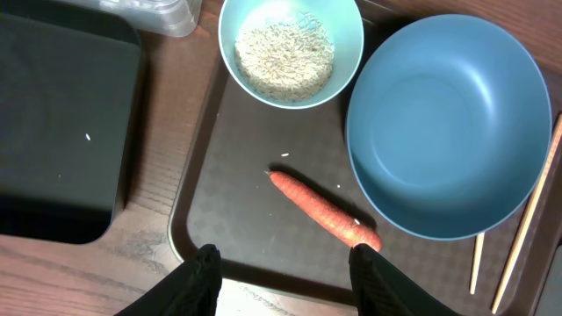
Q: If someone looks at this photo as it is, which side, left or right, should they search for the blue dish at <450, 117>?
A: right
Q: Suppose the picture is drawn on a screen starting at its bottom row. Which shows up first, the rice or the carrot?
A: the carrot
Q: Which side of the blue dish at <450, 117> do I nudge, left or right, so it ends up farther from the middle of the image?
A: left
